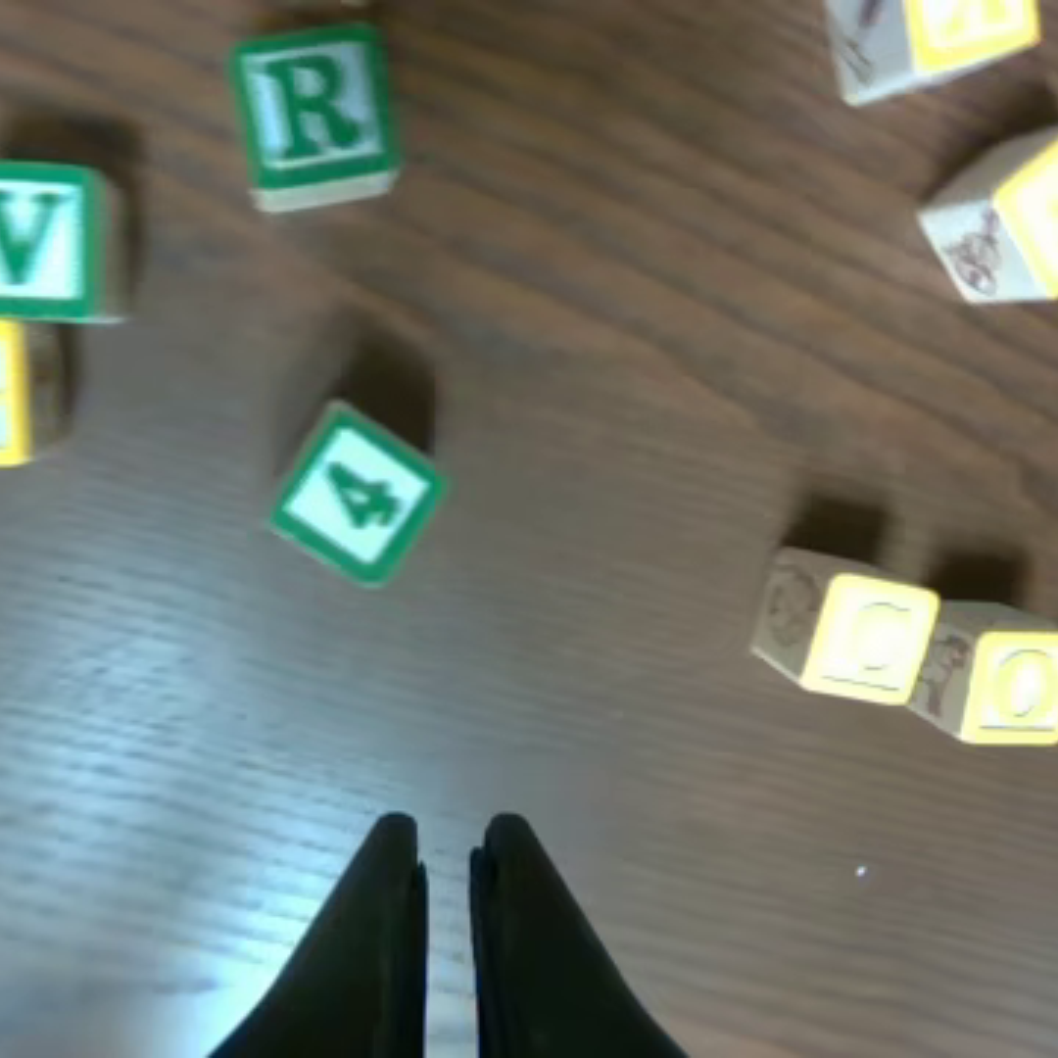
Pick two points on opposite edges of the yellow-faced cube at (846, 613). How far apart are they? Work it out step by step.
Real size ≈ 3.2 cm
Edges: (824, 691), (861, 564)
Size in the image = √((861 - 824)² + (691 - 564)²) = 132 px
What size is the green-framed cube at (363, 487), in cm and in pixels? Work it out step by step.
Real size ≈ 3.1 cm
Edges: (321, 556), (395, 436)
Size in the image = √((395 - 321)² + (556 - 436)²) = 141 px
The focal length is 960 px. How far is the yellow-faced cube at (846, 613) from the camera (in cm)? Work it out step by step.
Distance = focal length × real size / size in the image = 960 × 3.2 / 132 = 23.3 cm
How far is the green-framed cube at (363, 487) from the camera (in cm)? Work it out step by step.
Distance = focal length × real size / size in the image = 960 × 3.1 / 141 = 21.1 cm
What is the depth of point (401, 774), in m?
0.256
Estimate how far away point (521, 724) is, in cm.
25.8
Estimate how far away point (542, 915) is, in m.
0.071
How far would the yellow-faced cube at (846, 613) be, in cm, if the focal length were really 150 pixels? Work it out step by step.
Distance = focal length × real size / size in the image = 150 × 3.2 / 132 = 3.6 cm
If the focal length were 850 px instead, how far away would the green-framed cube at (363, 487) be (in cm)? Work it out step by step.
Distance = focal length × real size / size in the image = 850 × 3.1 / 141 = 18.7 cm
